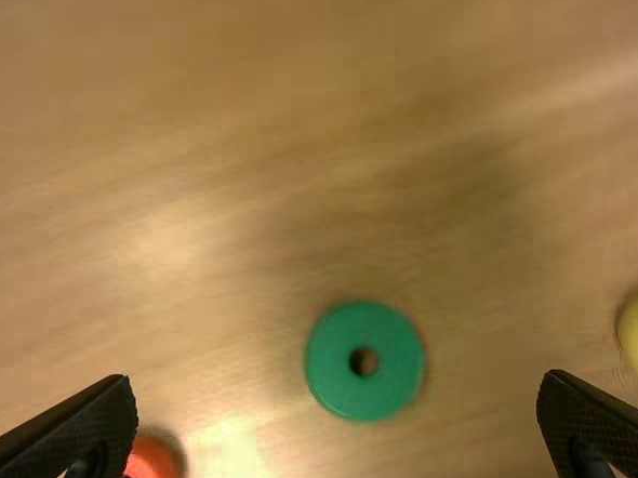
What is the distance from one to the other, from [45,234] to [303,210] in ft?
0.47

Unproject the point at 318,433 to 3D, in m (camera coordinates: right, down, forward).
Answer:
(0.000, 0.097, 0.210)

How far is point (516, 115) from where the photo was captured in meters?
0.24

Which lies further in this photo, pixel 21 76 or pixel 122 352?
pixel 21 76

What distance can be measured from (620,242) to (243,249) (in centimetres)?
20.3

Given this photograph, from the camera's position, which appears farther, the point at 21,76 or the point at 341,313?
the point at 21,76

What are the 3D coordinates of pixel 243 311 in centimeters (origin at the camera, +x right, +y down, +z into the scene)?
(-3.9, 3.8, 22.2)

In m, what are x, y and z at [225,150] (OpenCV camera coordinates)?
(-0.052, -0.049, 0.239)

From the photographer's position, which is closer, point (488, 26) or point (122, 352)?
point (122, 352)

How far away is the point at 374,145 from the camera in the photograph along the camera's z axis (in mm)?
236

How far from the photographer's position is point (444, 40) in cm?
24.7

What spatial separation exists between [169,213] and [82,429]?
0.586ft

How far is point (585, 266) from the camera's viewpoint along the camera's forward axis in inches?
8.68

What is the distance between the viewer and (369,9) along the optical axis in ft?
0.83

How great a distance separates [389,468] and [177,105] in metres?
0.23

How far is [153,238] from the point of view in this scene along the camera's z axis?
0.23m

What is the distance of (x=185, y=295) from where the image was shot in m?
0.23

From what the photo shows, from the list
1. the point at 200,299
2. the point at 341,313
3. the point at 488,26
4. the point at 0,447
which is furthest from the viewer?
the point at 488,26

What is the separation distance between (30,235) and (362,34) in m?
0.22

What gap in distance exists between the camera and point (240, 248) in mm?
228

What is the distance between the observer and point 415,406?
0.21 metres

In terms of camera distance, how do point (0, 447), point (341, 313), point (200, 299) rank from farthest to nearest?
point (200, 299) → point (341, 313) → point (0, 447)

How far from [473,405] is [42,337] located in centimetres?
22.6
